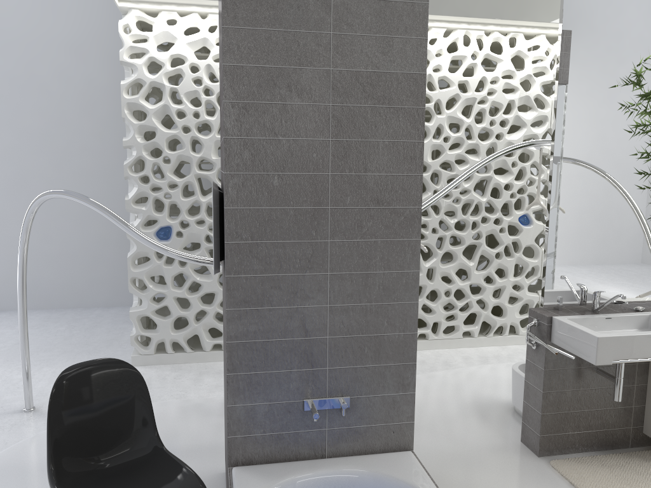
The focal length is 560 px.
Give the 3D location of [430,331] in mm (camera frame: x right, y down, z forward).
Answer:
(1054, 876, 5648)

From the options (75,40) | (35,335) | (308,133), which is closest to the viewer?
(308,133)

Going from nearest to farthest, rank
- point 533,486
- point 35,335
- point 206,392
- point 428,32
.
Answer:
point 533,486 → point 206,392 → point 428,32 → point 35,335

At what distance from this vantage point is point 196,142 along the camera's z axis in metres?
6.08

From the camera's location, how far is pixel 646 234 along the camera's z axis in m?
3.38

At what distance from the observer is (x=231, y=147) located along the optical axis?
84.0 inches

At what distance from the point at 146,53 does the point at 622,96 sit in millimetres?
3679

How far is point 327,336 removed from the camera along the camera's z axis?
2313mm

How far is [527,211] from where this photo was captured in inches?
223

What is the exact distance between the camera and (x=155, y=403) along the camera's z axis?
3978mm

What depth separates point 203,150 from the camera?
498 cm

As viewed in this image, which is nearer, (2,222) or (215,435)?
(215,435)

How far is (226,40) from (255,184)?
1.77 ft

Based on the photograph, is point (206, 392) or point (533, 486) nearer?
point (533, 486)

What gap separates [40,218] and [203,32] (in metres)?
3.54

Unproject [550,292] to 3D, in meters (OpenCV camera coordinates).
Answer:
(1.32, 0.29, 3.31)

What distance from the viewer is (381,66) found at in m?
2.20

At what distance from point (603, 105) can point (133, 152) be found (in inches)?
145

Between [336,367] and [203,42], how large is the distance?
3.57 meters

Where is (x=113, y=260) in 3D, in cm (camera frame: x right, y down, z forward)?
(-269, 21, 714)

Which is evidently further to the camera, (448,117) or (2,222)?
(2,222)

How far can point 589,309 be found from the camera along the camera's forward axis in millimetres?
3360

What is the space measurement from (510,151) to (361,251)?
9.93 feet
